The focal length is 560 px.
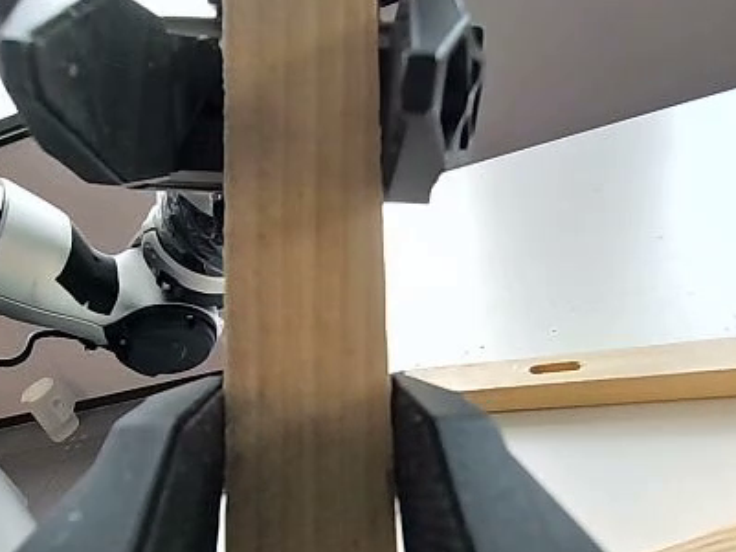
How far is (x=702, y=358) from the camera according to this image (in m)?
0.338

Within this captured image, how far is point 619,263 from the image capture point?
0.495 metres

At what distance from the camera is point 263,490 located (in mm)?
92

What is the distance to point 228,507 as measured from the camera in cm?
9.2

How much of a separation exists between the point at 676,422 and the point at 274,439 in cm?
30.3

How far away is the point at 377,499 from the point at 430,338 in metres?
0.384

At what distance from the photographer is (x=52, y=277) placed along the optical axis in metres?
0.321

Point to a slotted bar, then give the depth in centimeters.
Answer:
(597,375), 35.2 centimeters

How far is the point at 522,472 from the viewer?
0.068 metres

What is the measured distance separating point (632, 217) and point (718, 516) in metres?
0.350

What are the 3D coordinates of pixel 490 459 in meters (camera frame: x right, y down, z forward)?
(0.016, 0.023, 0.070)

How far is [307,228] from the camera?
106 millimetres

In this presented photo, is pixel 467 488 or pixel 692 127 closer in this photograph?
pixel 467 488

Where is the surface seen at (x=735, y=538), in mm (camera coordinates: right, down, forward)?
(153, 109, 229)

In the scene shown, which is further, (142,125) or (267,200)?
(142,125)

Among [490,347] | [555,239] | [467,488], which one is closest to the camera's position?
[467,488]

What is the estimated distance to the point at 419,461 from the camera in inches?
3.12

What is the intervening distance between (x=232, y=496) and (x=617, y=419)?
0.304 m
